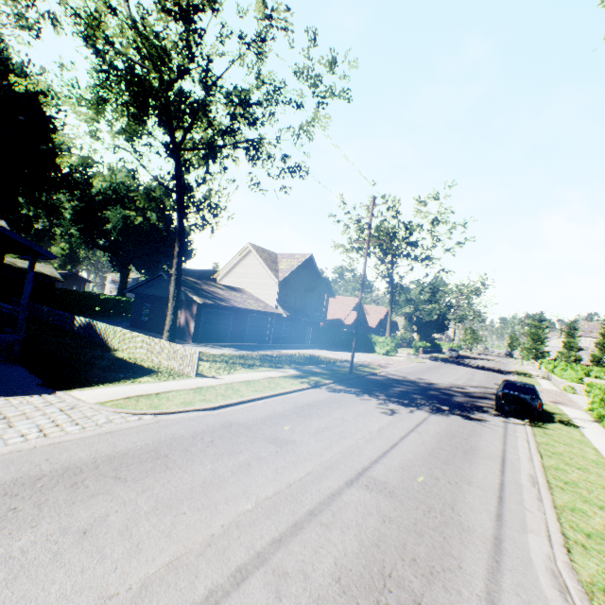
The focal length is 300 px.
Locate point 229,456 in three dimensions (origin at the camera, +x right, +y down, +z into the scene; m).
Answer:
(-1.70, 3.56, 7.01)

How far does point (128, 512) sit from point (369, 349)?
3675 cm

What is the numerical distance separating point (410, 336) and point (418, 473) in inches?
2493

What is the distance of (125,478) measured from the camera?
5.61 metres

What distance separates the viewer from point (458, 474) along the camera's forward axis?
779cm

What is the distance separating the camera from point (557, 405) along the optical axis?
64.5 feet

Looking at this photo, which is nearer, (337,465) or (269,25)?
(337,465)

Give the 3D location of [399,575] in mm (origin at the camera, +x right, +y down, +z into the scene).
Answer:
(1370, 3856, 4277)

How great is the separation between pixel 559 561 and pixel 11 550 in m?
7.99

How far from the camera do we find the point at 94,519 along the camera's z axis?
14.8 feet

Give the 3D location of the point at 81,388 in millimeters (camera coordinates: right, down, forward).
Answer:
(-7456, 2890, 10219)

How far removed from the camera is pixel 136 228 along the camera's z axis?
1986 inches

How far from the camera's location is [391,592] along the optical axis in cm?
399

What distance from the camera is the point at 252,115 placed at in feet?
40.5

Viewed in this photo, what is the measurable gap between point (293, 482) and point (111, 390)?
7360 millimetres

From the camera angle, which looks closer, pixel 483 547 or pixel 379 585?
pixel 379 585

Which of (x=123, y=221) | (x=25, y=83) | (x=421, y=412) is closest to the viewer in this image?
(x=421, y=412)

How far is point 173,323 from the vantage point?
1752 centimetres

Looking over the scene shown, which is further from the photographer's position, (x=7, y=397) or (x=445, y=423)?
(x=445, y=423)

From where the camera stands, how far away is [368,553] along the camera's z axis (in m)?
4.61

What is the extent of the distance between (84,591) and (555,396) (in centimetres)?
3001

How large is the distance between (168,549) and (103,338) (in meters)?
18.1

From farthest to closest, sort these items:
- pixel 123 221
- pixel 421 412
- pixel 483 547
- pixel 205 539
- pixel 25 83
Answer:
pixel 123 221 → pixel 25 83 → pixel 421 412 → pixel 483 547 → pixel 205 539
